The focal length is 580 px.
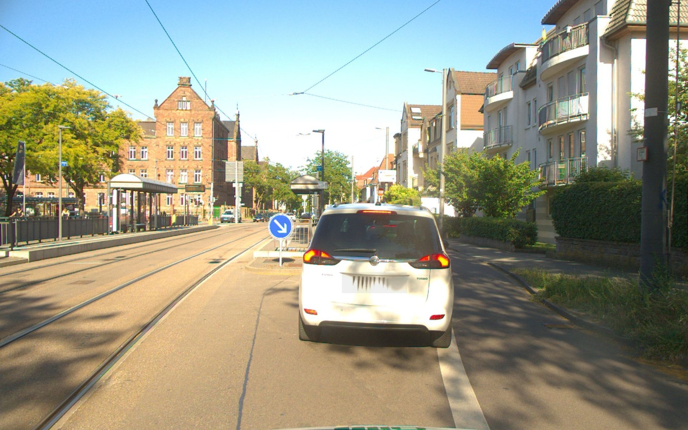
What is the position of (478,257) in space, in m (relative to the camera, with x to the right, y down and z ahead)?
(4.70, 1.60, 21.16)

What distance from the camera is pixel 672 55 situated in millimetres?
8728

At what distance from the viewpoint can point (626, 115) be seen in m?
23.9

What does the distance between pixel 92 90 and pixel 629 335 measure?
5725 cm

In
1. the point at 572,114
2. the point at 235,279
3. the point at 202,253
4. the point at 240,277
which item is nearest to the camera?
the point at 235,279

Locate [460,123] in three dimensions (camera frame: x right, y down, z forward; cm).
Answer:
(955, -721, 4990)

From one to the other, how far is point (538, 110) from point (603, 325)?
25.2m

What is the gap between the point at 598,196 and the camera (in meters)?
16.4

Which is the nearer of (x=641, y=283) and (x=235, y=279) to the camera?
(x=641, y=283)

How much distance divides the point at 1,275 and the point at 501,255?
15.8 metres

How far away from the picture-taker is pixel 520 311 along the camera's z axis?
968 cm

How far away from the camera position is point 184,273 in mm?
14514

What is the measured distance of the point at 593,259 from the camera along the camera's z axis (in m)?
16.9

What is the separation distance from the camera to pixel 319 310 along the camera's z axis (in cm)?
653

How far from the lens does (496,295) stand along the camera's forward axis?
11.6 m

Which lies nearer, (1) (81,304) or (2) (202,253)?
(1) (81,304)

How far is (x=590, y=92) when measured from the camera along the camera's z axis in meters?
25.7

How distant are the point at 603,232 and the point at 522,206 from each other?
41.6 feet

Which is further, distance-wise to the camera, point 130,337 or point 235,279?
point 235,279

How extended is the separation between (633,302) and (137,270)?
1198cm

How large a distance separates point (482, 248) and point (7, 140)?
45.1 metres

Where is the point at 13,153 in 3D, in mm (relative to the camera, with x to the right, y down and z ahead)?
(-29773, -4884, 51157)

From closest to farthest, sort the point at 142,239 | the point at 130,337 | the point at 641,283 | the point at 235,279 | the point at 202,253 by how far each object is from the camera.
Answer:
the point at 130,337 < the point at 641,283 < the point at 235,279 < the point at 202,253 < the point at 142,239
